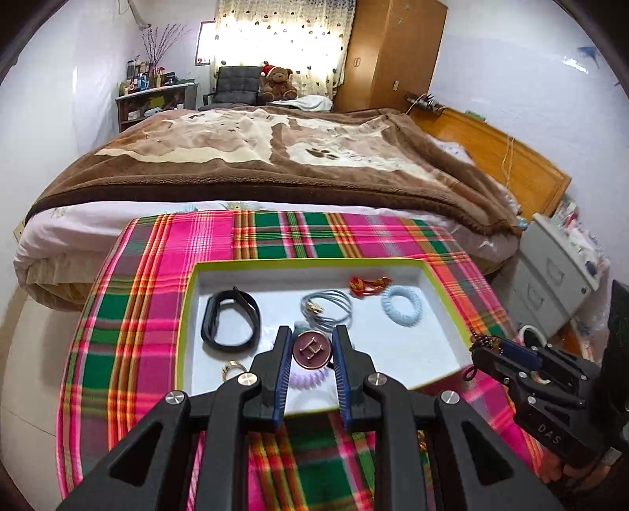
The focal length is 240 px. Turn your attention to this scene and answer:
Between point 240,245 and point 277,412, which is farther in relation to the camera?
point 240,245

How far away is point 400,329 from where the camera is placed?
0.25 meters

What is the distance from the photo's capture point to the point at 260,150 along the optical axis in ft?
2.39

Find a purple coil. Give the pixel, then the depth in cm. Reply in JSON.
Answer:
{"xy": [311, 379], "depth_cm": 19.1}

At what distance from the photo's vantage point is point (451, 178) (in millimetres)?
835

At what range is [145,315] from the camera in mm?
206

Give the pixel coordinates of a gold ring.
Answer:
(232, 370)

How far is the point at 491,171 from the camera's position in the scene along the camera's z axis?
1.05 m

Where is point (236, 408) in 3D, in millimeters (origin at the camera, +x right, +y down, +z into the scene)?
(-22, 41, 61)

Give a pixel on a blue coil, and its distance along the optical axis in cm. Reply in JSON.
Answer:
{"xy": [401, 305], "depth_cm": 27.3}

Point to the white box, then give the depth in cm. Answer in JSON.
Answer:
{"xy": [189, 299], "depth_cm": 20.6}

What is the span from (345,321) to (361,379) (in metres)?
0.17

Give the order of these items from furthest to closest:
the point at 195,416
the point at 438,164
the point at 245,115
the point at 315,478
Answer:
the point at 245,115, the point at 438,164, the point at 315,478, the point at 195,416

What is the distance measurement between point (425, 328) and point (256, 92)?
2408 mm

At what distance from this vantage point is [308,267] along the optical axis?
26.4cm

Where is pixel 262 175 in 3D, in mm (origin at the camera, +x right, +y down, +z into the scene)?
(-101, -200, 472)

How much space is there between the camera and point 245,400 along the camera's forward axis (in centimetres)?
6.8

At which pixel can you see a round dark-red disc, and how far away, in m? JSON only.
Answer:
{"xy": [313, 350], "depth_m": 0.112}

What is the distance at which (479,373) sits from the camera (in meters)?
0.22

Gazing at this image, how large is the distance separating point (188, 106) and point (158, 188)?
78.02 inches

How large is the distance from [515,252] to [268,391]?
1.08 m

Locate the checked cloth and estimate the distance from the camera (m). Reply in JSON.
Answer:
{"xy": [138, 315], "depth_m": 0.204}

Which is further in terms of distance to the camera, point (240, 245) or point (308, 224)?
point (308, 224)
